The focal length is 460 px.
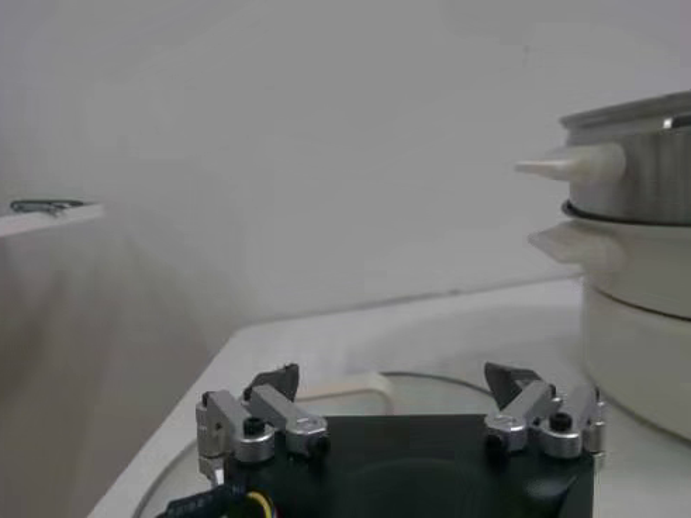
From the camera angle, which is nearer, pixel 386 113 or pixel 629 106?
pixel 629 106

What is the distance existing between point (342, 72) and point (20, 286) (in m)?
0.58

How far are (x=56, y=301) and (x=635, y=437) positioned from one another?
0.76 metres

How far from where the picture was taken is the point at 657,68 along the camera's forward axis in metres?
0.60

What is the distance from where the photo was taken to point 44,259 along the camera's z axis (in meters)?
0.71

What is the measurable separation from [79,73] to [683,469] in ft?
2.57

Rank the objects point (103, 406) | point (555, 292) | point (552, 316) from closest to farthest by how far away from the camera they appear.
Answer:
point (552, 316), point (555, 292), point (103, 406)

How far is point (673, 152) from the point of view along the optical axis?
0.25 m

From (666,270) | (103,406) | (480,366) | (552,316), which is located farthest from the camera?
(103,406)

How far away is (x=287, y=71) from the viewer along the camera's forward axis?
24.84 inches

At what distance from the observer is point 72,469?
0.78 m

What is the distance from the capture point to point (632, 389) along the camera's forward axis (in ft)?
1.01

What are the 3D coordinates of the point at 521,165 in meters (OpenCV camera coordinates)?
(0.130, -0.069, 0.334)

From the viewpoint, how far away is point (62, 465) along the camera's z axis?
2.553 ft

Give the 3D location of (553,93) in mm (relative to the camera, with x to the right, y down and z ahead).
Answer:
(284, -225, 614)

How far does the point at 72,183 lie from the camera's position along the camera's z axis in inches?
26.81

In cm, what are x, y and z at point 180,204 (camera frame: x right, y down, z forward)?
(-23.6, -7.8, 67.8)

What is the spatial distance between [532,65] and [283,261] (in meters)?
0.44

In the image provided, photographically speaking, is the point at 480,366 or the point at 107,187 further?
the point at 107,187

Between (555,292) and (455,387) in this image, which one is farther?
(555,292)

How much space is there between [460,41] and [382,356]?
425 millimetres

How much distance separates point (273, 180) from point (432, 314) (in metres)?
0.29

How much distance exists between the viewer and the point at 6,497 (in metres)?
0.80
